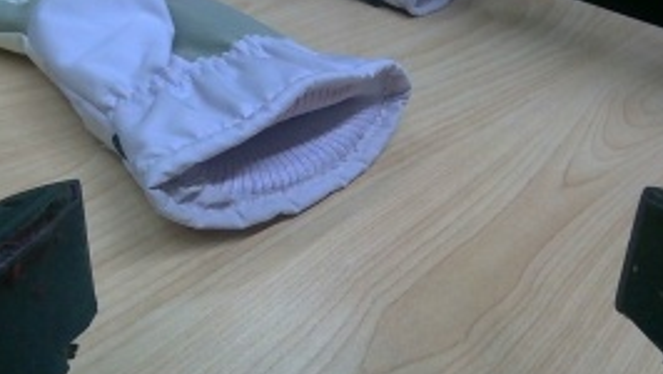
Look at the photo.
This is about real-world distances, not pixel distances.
Checking: how far is the point at (559,357) from the point at (469,337)?

0.025m

Please tell me the depth of the point at (327,370) as seen from the camera.

0.143m

What is the distance between the camera and the point at (564,365)?

0.154m

What is the distance between the camera and the point at (569,81)?

0.303m

Depth check: is the point at (454,66) in front of the point at (252,133) from the camera's point of view? True or false?

False

the depth at the point at (469,337)?

0.157m

For this image, is the point at (559,357) less than 0.07m away from the camera? True or false?

False

what is distance between the point at (454,66) and the point at (327,370)

0.207m

